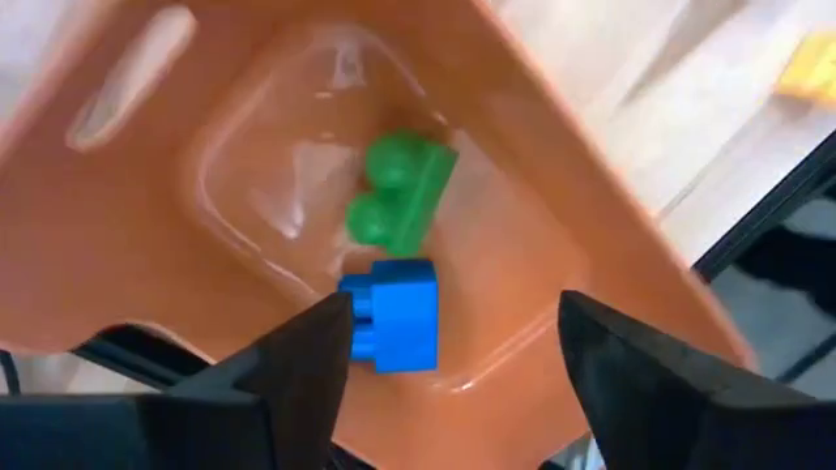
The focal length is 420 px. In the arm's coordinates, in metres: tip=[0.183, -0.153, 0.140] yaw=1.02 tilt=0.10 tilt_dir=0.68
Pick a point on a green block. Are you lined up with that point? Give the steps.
Green block: pixel (410, 163)
Going straight down, the gripper lands at: (417, 187)
Gap right in the picture ≈ -0.003 m
Gap up in the picture ≈ 0.012 m
Picture right, in the arm's axes = (cos(yaw), sin(yaw)) = (cos(1.02), sin(1.02)) = (0.523, 0.852)
Picture up, in the arm's axes = (-sin(yaw), cos(yaw)) = (-0.852, 0.523)
Move = gap right × picture right + gap up × picture up = -0.003 × (0.523, 0.852) + 0.012 × (-0.852, 0.523) = (-0.012, 0.004) m
New position = tip + move = (0.183, -0.153) + (-0.012, 0.004) = (0.171, -0.149) m
Distance to move = √((-0.012)² + 0.004²) = 0.013 m
Lined up (within 0.02 m)? 0.013 < 0.02, so yes
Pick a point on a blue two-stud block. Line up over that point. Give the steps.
Blue two-stud block: pixel (396, 291)
Going straight down, the gripper lands at: (417, 187)
Gap right in the picture ≈ -0.013 m
Gap up in the picture ≈ -0.055 m
Picture right, in the arm's axes = (cos(yaw), sin(yaw)) = (cos(1.02), sin(1.02)) = (0.523, 0.852)
Picture up, in the arm's axes = (-sin(yaw), cos(yaw)) = (-0.852, 0.523)
Move = gap right × picture right + gap up × picture up = -0.013 × (0.523, 0.852) + (-0.055) × (-0.852, 0.523) = (0.040, -0.040) m
New position = tip + move = (0.183, -0.153) + (0.040, -0.040) = (0.223, -0.193) m
Distance to move = √(0.040² + (-0.040)²) = 0.057 m
Lined up before the move (within 0.02 m)? 0.057 ≥ 0.02, so no
